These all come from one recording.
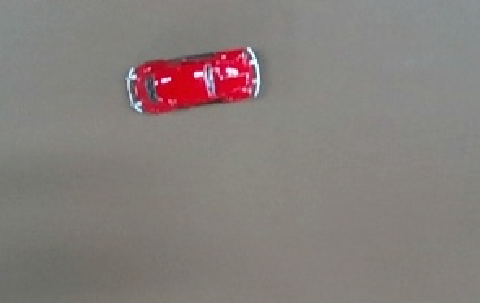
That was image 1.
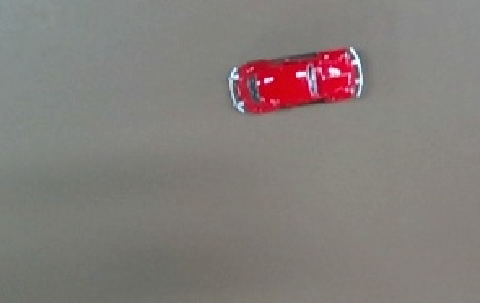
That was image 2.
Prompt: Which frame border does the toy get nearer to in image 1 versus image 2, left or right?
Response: Left.

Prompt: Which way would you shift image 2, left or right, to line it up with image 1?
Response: Left.

